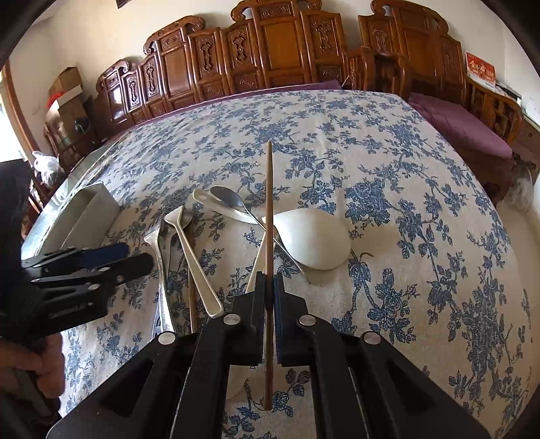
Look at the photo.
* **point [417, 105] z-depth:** 54.1 cm.
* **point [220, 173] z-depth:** 26.8 cm.
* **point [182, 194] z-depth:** 25.7 cm.
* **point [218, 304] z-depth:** 14.9 cm.
